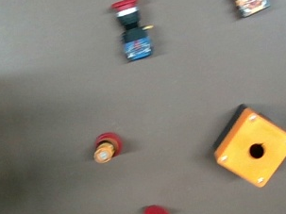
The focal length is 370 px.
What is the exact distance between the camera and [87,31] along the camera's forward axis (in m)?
0.510

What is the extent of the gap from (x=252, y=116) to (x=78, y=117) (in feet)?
0.804

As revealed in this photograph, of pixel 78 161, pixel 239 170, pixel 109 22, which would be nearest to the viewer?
pixel 239 170

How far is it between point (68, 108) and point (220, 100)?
0.219 m

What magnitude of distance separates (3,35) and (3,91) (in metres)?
0.081

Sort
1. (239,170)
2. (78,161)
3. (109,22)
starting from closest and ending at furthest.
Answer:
(239,170)
(109,22)
(78,161)

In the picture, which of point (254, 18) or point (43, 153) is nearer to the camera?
point (254, 18)

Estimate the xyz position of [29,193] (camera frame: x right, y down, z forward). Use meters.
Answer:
(-0.175, 0.135, 0.569)

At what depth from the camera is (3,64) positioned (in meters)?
0.529

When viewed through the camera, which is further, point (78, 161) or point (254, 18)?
point (78, 161)

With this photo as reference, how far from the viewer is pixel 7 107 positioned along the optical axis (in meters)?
0.542

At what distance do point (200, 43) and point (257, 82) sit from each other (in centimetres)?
9.6

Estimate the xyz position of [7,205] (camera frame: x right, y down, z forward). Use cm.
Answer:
(-21.2, 15.4, 57.6)

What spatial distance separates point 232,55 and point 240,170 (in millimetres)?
158

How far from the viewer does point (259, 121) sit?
1.495ft

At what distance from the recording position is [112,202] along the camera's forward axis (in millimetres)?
562

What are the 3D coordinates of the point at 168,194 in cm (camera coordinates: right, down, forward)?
(3.9, 13.4, 55.3)

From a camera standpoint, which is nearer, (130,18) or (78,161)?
(130,18)

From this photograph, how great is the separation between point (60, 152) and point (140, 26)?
0.724 feet

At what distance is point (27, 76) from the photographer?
0.530 meters

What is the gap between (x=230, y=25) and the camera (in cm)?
49.3

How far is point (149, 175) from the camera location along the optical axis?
54.8 centimetres

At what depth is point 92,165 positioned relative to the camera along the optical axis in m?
0.551
